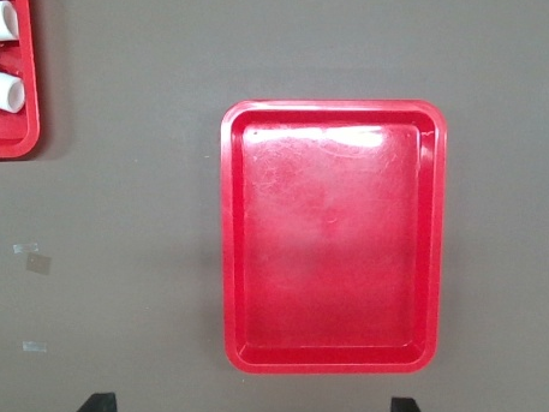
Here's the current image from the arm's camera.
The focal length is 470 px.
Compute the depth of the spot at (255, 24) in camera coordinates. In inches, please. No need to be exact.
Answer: Roughly 22 in
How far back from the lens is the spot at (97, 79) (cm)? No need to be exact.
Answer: Roughly 58 cm
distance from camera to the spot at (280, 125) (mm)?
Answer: Roughly 570 mm
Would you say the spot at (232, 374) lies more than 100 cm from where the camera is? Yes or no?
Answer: No
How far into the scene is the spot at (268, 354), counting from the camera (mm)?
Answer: Roughly 577 mm
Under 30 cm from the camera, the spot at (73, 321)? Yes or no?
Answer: No
